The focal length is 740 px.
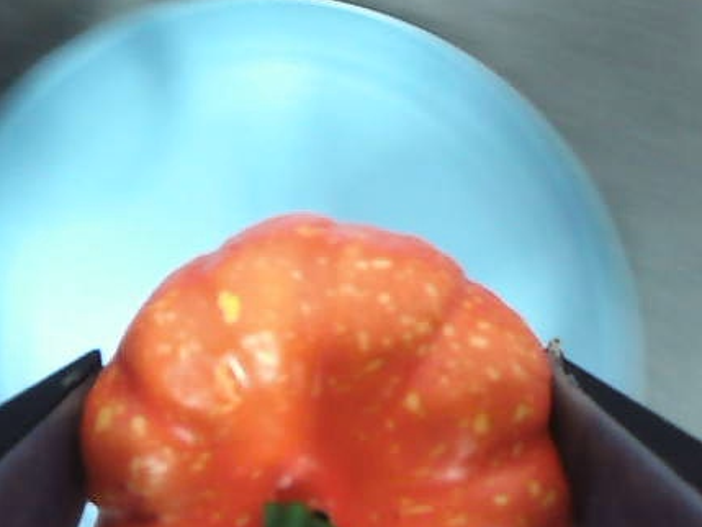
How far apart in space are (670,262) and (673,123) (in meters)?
0.05

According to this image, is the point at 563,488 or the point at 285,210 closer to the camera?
the point at 563,488

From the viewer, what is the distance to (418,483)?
4.39 inches

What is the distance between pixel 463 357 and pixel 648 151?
0.16 m

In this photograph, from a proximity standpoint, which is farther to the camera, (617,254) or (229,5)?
(617,254)

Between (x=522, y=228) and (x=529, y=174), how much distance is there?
0.057 ft

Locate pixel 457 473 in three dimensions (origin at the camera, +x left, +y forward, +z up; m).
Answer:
(-0.016, 0.112, -0.031)

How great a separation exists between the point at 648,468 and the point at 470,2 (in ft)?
0.60

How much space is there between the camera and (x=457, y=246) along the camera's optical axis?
23.7 cm

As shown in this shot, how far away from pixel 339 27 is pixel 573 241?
9.5cm

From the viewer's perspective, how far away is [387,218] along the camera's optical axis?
23.6 cm

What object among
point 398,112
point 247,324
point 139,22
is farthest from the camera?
point 398,112

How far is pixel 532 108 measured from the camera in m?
0.24

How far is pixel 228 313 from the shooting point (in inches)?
4.42

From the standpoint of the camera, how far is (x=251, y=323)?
0.11 meters

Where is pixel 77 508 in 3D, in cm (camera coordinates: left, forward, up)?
(4.3, 11.6, -3.8)

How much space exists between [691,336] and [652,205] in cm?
4.4

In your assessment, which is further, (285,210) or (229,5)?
(285,210)

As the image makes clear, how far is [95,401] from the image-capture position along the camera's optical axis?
11.5 centimetres

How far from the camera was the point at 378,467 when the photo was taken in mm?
112

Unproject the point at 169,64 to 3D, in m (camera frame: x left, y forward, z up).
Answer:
(0.055, 0.221, 0.061)

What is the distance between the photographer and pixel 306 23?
8.55 inches

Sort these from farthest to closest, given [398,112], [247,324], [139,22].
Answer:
[398,112] → [139,22] → [247,324]
